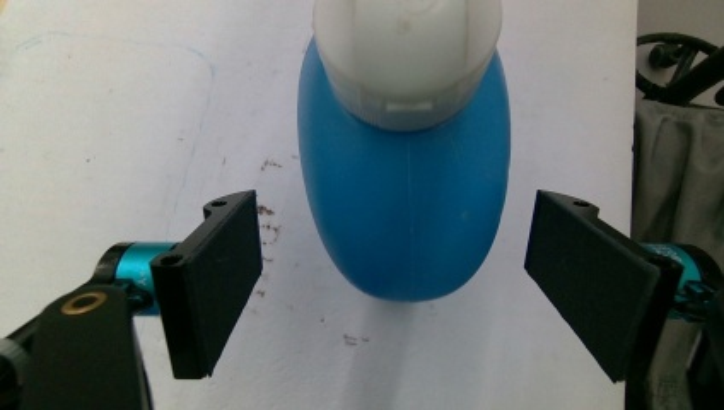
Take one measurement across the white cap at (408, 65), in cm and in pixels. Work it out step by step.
Physical size: about 2.7 cm
Edges: (325, 65), (485, 65)
Apparent size = 485 - 325 = 160 px
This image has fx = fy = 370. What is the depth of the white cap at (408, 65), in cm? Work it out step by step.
Distance = focal length * physical size / apparent size = 370 * 2.7 / 160 = 6.2 cm
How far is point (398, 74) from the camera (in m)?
0.060
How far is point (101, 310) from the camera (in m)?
0.061
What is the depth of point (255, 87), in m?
0.279
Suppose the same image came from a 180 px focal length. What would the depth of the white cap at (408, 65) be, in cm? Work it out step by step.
Distance = focal length * physical size / apparent size = 180 * 2.7 / 160 = 3.0 cm
